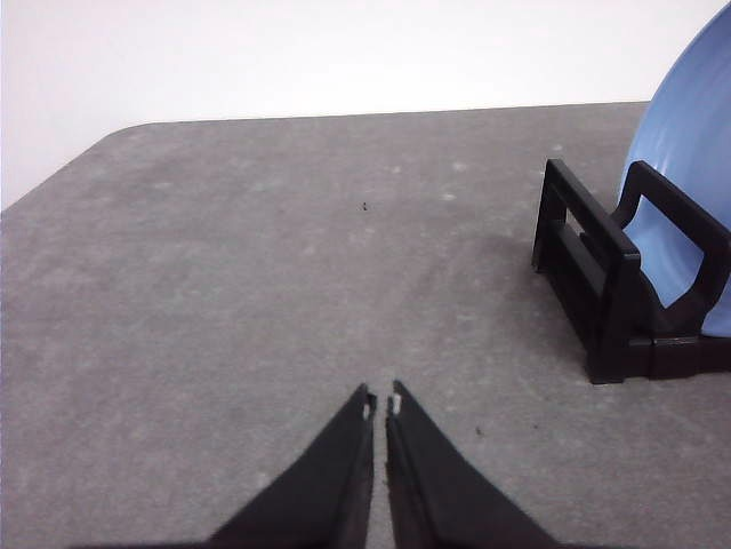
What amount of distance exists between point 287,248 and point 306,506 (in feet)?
1.139

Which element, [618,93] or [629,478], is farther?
[618,93]

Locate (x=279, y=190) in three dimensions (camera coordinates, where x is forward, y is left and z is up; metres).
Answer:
(0.508, 0.099, 0.081)

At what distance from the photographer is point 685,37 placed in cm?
64.3

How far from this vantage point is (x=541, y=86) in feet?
2.223

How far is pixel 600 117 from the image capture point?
632 millimetres

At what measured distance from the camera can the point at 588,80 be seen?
2.208 feet

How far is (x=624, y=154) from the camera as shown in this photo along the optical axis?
0.533 meters

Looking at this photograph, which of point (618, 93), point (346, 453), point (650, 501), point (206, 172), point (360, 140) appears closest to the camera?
point (346, 453)

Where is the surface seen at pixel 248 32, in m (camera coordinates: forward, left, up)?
(0.652, 0.165, 0.301)

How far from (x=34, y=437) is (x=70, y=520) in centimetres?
6.3

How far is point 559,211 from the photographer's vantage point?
336 millimetres

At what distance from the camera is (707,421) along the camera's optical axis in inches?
9.95

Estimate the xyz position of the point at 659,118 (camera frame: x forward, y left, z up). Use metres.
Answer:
(0.352, -0.188, 0.105)

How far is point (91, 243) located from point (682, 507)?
0.446m

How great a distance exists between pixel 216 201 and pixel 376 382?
0.287m

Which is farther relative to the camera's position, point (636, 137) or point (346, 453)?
point (636, 137)

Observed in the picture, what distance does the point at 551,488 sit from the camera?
22.7 cm

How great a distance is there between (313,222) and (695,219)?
283 mm

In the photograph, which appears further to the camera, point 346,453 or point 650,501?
point 650,501

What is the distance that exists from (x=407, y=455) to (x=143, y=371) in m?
0.258

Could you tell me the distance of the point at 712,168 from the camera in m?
0.329

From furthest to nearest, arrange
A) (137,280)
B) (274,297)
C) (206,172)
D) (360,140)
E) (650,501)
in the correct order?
(360,140) > (206,172) > (137,280) > (274,297) > (650,501)
